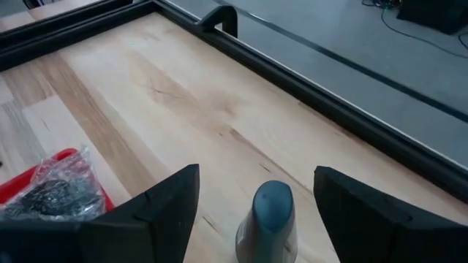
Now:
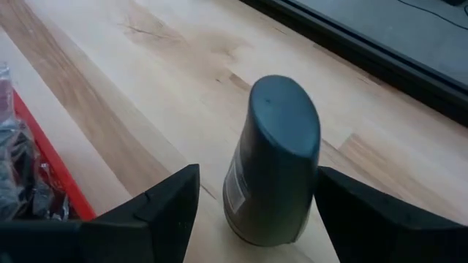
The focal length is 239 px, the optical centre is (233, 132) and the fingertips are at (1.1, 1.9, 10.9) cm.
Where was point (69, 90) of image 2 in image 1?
[106, 143]
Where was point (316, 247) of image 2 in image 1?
out of view
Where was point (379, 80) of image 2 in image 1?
[349, 133]
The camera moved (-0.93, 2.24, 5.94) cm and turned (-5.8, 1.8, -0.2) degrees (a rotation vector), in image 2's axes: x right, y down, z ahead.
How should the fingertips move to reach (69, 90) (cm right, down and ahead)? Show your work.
Match in image 1: (106, 143)
Lens distortion: small
Corrected for the turn = (106, 143) rotated by (5.8, -1.8, 0.2) degrees = (96, 118)
Parallax in y = 118 − 90 = 28 px
Pixels from centre = 118 − 132 = -14 px
Depth = (focal length × move down − pixels from centre × move ahead) ÷ parallax = (239 × 2.24 − (-14) × 5.94) ÷ 28 = (535.36 − (-83.16)) ÷ 28 = 618.52 ÷ 28 = 22.1 cm
Right of the camera ≈ -15.4 cm
Down from the camera ≈ -4.0 cm
Offset = (right, down, depth) − fingertips = (-15.4, -4.0, 22.1) − (1.1, 1.9, 10.9) = (-16.5, -5.9, 11.2) cm
Between the fingers? no
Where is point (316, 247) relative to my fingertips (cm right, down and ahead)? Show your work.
Match in image 1: out of view, so can't triangulate
Depth by eye ≈ 14.5 cm
Right of the camera = (x − centre x) × depth ÷ focal length = (316 − 233) × 14.5 ÷ 239 = 5.0 cm
Down from the camera = (y − centre y) × depth ÷ focal length = (247 − 132) × 14.5 ÷ 239 = 7.0 cm
Offset = (right, down, depth) − fingertips = (5.0, 7.0, 14.5) − (1.1, 1.9, 10.9) = (3.9, 5.1, 3.6) cm
Between the fingers? no
